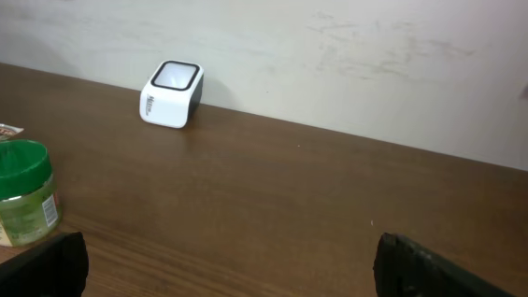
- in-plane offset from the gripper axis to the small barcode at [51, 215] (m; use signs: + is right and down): -0.177, 0.125
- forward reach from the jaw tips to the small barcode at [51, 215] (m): 0.172
